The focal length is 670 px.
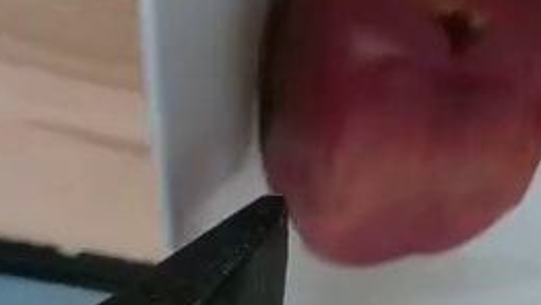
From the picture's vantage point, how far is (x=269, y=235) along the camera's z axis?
0.306ft

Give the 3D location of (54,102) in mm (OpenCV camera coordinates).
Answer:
(-60, -15, 205)

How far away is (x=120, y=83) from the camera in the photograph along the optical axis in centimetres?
19.7

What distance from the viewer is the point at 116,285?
0.848 ft

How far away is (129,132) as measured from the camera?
20.9cm

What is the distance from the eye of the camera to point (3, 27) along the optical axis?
190 millimetres

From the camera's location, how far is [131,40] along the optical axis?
187mm

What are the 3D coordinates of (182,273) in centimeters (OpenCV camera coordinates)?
(-1.0, 1.4, 8.0)

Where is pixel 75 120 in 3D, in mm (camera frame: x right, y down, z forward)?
(-56, -10, 209)

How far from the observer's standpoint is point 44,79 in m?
0.200

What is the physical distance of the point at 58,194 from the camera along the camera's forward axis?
0.232 metres

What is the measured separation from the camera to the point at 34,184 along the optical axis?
231mm
